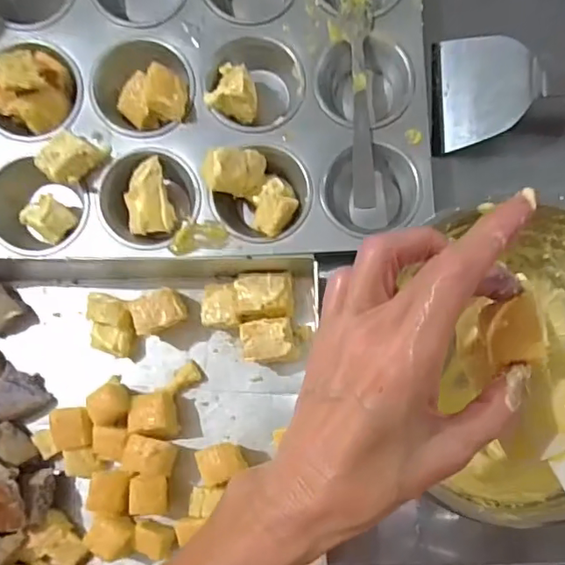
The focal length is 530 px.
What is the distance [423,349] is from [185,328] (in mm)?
277

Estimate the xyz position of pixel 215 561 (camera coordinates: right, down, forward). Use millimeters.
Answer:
(-25, 109, 197)

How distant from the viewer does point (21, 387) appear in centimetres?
42.1

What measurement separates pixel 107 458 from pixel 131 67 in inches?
11.46

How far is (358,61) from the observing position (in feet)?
1.401

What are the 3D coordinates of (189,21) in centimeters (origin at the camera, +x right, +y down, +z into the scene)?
(-5.9, -18.3, 45.0)

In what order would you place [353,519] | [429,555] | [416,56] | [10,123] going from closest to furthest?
[353,519], [429,555], [416,56], [10,123]

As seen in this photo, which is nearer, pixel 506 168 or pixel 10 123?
pixel 506 168

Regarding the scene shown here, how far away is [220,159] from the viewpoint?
39.8 cm

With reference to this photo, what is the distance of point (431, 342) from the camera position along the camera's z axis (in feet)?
0.583

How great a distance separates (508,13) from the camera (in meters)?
0.448

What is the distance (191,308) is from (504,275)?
0.869 ft

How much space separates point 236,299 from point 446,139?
0.206 m

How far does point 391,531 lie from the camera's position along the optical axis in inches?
14.43

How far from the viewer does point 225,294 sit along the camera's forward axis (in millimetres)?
399

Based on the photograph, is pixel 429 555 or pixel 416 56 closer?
pixel 429 555

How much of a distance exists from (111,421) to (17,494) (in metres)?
0.074

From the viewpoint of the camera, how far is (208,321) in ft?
1.302

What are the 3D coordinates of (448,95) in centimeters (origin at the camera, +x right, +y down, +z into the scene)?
(13.4, -14.2, 42.8)

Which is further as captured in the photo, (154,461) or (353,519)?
(154,461)

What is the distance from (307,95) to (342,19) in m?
0.063

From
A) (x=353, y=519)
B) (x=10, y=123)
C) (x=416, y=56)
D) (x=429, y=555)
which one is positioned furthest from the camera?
(x=10, y=123)

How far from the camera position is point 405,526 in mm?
369
